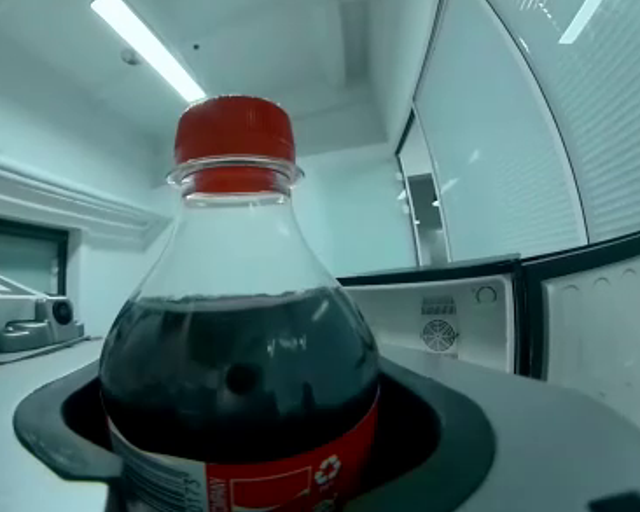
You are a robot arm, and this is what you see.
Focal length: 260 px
**How far would I have to move to get from point (114, 72) to point (23, 184) in a straight line, in m?**
About 1.35 m.

**Of the two, point (114, 72) and point (123, 128), which one is farther back?**
Point (123, 128).

**Can you tell how far point (140, 152) is from the camera, in m?**
About 2.53 m.

**Can you measure point (434, 53) to point (140, 152), in m?**
About 3.13 m.

**I want to know how far point (53, 58) is from point (146, 261). Answer in m.**
About 2.43 m.

**Relative to the camera, is point (434, 53) nearer than point (146, 261)? (yes/no)**
Yes.

**How far is point (23, 184) from where the picture was taken, in m?**
About 1.13 m.

**How far back from the lens is point (53, 58), in m?**
About 1.10 m.

